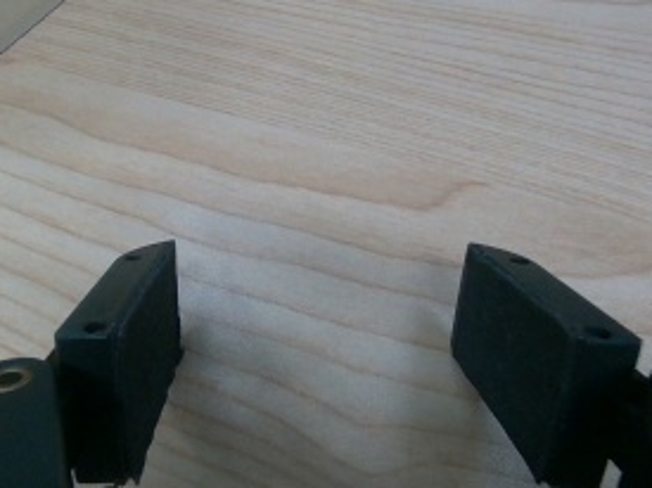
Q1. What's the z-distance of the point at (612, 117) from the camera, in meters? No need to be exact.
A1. The depth is 0.15 m.

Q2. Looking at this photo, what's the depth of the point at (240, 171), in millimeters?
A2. Approximately 130 mm.

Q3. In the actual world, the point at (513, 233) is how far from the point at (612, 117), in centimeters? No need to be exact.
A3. Somewhere around 5 cm.

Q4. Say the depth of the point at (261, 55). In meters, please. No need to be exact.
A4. Approximately 0.15 m.

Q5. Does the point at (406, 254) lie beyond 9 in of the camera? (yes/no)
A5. no

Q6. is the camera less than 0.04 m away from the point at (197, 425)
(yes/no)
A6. no

